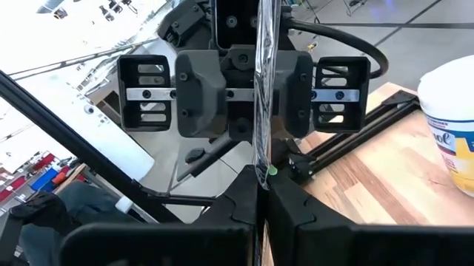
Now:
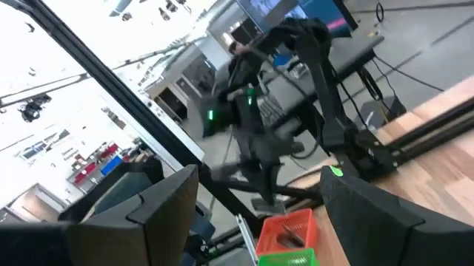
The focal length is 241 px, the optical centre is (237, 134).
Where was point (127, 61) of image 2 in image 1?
[63, 63]
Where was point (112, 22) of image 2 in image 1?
[42, 19]
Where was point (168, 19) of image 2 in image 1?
[111, 19]
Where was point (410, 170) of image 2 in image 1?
[322, 177]
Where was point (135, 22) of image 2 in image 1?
[72, 21]
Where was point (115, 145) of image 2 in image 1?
[51, 156]
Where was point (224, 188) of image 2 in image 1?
[158, 204]
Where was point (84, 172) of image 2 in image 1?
[10, 188]
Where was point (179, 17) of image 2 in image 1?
[124, 18]
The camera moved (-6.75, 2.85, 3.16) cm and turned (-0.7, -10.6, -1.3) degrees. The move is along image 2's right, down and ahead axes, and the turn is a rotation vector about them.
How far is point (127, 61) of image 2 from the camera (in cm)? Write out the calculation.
In image 1: (63, 63)
Lens distortion: small
With the camera's turn undone = (63, 63) rotated by (0.7, 10.6, 1.3) degrees = (124, 64)
Disparity in x = 124 − 127 = -3 px, too small to triangulate
Depth by eye ≈ 418.0 cm
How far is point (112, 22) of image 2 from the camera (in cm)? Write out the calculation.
In image 1: (42, 19)
Lens distortion: small
With the camera's turn undone = (42, 19) rotated by (0.7, 10.6, 1.3) degrees = (108, 26)
Disparity in x = 108 − 112 = -4 px, too small to triangulate
Depth by eye ≈ 364.2 cm
